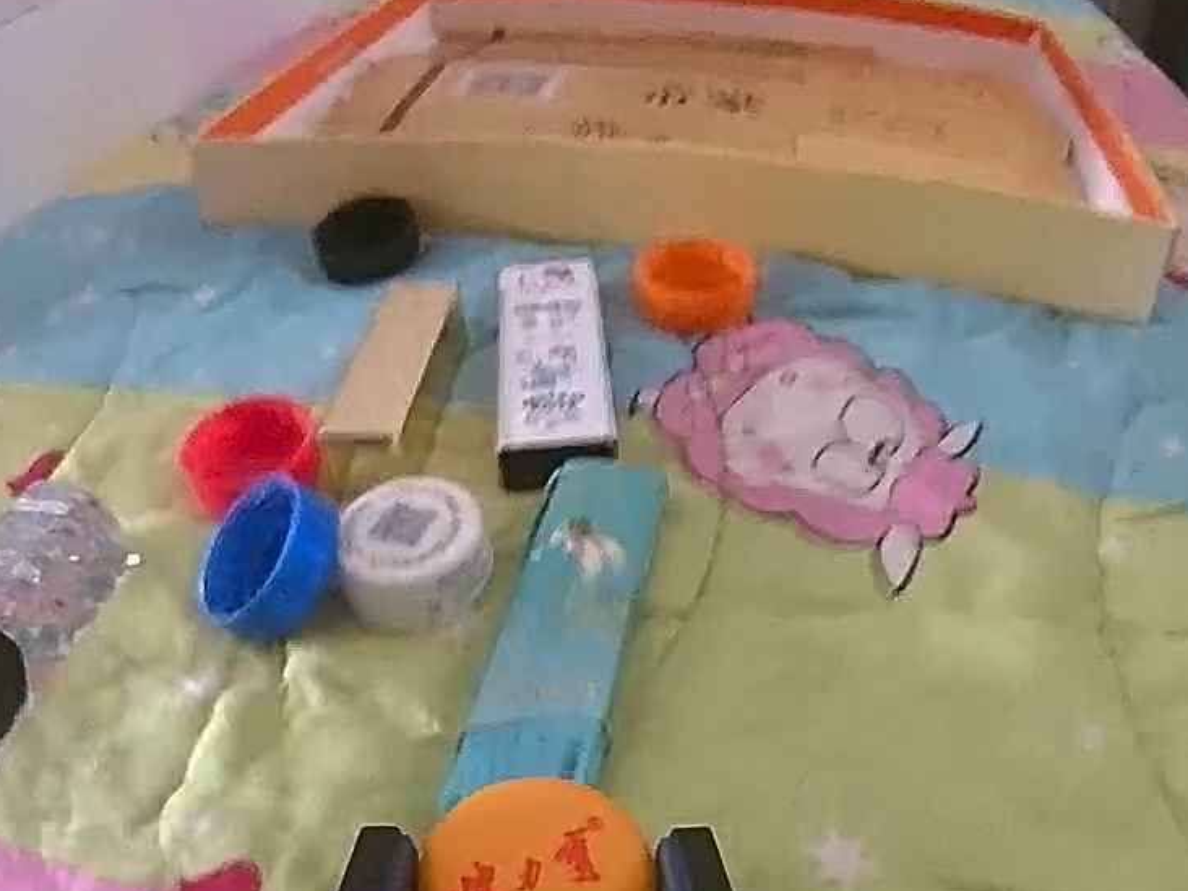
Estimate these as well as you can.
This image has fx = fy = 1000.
would the white cap at (413, 550) be more than 2 inches across
Write 1 for yes and 0 for no.
Answer: 0
Give me the direct distance from the orange cap at (539, 873) to the white cap at (413, 550).
Answer: 3.2 inches
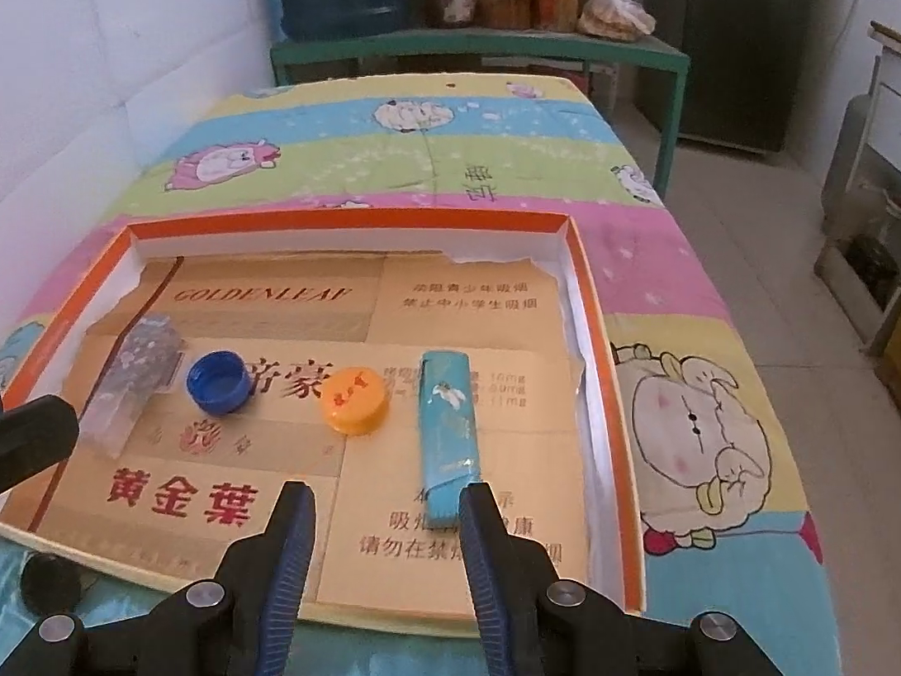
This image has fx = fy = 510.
would the orange cap be more than 2 inches across
Write 1 for yes and 0 for no.
Answer: 0
Give me the direct distance from the teal lighter at (448, 430) to the orange cap at (356, 400).
Answer: 1.7 inches
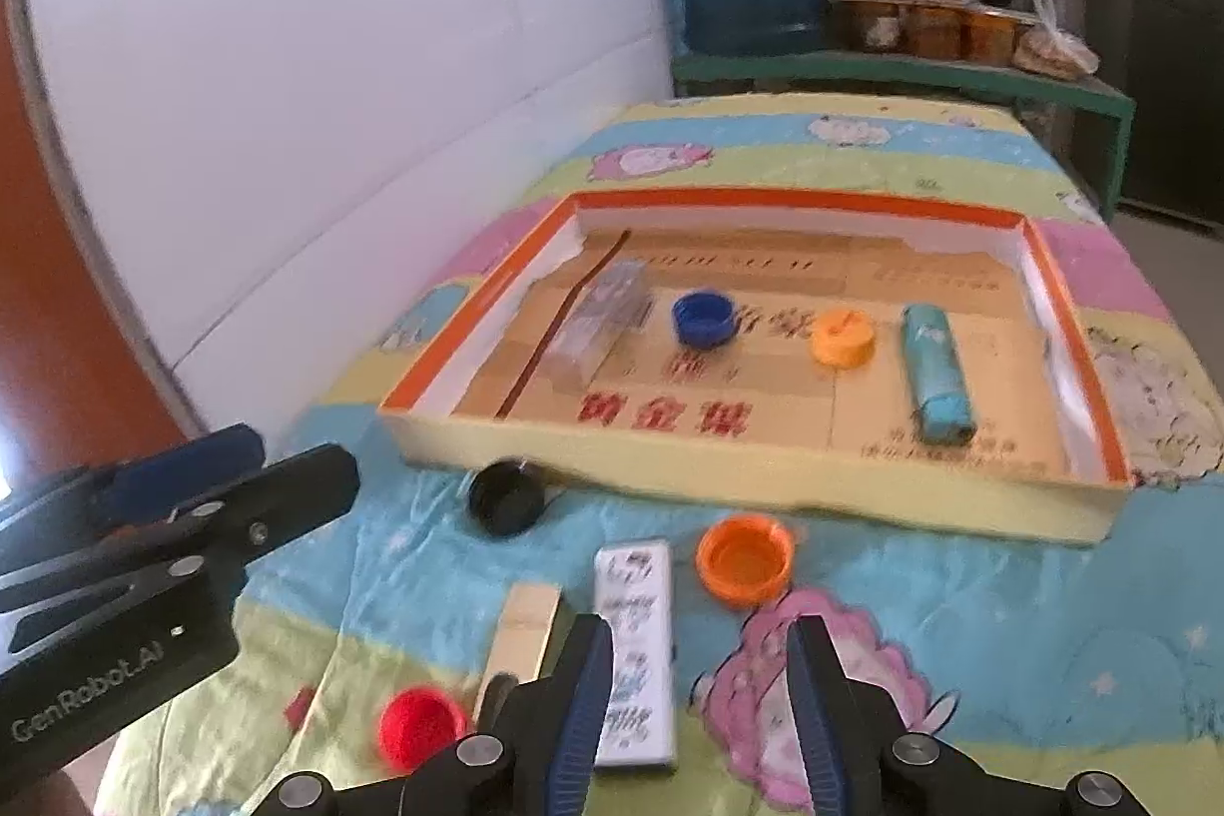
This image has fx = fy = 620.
would the small orange cap at (745, 556) be more than 2 inches across
Write 1 for yes and 0 for no.
Answer: 0
Give me the direct distance from the teal tube at (944, 421) to the small orange cap at (745, 556).
Answer: 3.8 inches
